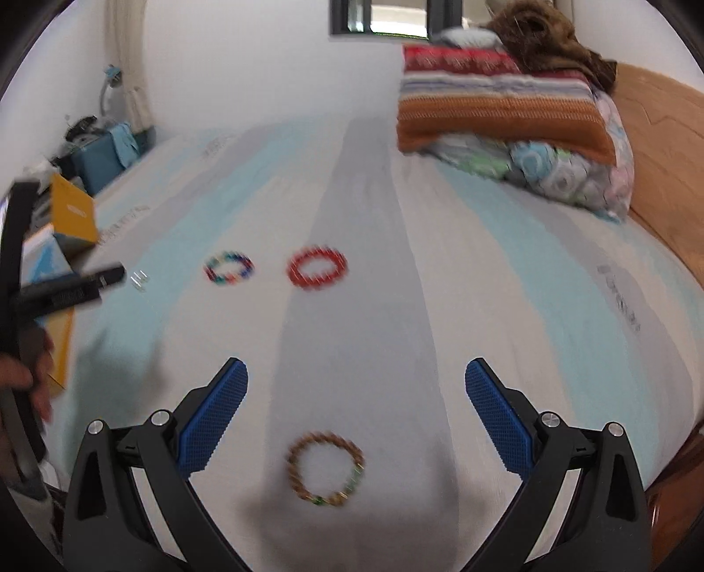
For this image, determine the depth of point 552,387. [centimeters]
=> Close to 20.5 cm.
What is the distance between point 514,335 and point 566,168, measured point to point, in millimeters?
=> That's roughly 552 mm.
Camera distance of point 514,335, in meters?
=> Roughly 0.256 m.
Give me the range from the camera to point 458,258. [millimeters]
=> It's roughly 356 mm from the lens.
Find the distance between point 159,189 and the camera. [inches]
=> I'd estimate 24.4 in.
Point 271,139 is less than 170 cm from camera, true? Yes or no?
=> Yes
